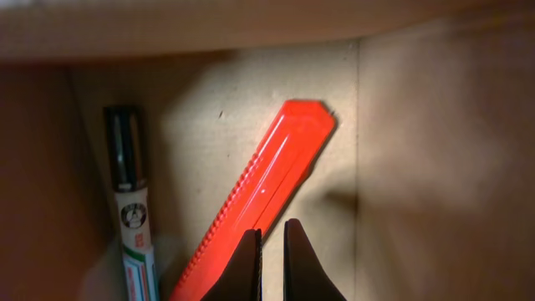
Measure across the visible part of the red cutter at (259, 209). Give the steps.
Actual size ≈ 2.6 cm
Edge pixels: (231, 192), (276, 219)
Size in the image = √((276 - 231)² + (219 - 192)²) = 52 px
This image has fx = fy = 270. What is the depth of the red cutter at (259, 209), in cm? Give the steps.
Depth = focal length · actual size / size in the image = 270 · 2.6 / 52 = 13.5 cm
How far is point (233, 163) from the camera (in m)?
0.14
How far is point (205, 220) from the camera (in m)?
0.15
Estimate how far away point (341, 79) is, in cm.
11.9
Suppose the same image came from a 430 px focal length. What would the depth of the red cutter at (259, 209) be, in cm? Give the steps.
Depth = focal length · actual size / size in the image = 430 · 2.6 / 52 = 21.5 cm
